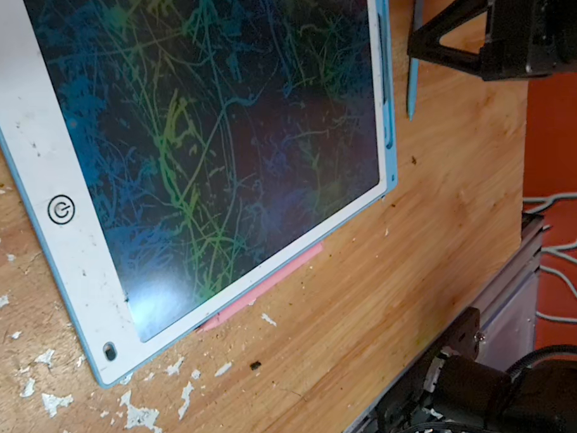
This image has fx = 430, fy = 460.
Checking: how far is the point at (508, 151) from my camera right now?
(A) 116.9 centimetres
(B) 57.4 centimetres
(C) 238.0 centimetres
(B)
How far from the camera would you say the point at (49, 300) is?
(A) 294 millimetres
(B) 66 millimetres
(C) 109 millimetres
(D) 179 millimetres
(D)
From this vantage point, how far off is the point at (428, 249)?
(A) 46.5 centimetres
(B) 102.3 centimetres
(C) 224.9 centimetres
(A)
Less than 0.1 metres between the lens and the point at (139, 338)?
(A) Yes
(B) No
(B)
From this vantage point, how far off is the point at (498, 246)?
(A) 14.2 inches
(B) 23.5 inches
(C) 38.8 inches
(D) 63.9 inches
(B)
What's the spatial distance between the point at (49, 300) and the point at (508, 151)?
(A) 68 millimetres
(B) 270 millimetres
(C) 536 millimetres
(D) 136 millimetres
(C)
